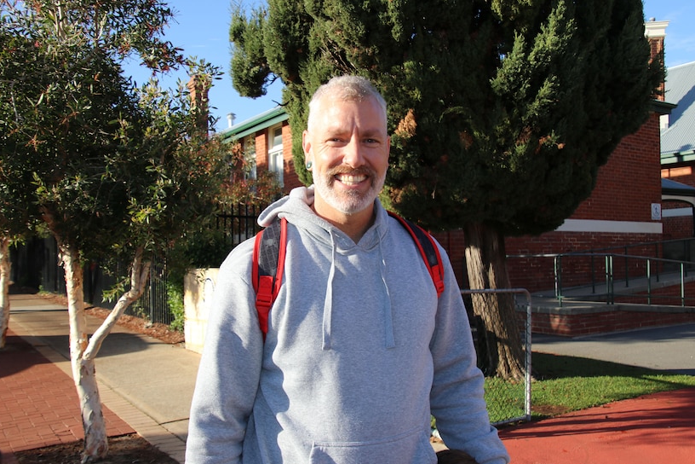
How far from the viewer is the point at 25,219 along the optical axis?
488 cm

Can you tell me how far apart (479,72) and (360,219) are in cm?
444

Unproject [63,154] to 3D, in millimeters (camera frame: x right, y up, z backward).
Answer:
(-2080, 565, -4709)

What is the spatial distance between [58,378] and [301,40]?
5.03 meters

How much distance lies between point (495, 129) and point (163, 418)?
4.16 meters

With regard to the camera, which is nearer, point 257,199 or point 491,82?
point 491,82

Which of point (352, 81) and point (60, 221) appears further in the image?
point (60, 221)

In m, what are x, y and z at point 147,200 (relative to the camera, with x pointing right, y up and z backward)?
(-1.43, 0.23, -4.59)

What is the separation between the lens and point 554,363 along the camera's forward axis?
27.1 ft

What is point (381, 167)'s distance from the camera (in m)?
2.05

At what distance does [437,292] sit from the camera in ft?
6.92

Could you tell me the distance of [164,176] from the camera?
180 inches

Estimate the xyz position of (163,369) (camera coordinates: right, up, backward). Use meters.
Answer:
(-2.36, -1.76, -8.24)

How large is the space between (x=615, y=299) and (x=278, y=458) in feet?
37.9

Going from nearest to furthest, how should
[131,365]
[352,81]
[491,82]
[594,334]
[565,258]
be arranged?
1. [352,81]
2. [491,82]
3. [131,365]
4. [594,334]
5. [565,258]

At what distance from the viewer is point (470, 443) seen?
7.05 ft

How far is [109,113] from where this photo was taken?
4932 millimetres

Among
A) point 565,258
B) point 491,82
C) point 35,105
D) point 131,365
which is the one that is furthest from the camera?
point 565,258

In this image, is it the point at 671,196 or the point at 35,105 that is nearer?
the point at 35,105

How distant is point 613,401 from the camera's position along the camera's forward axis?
254 inches

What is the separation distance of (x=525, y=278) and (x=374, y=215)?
11383mm

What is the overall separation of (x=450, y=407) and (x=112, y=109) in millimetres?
3834

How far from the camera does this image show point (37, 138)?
14.7ft
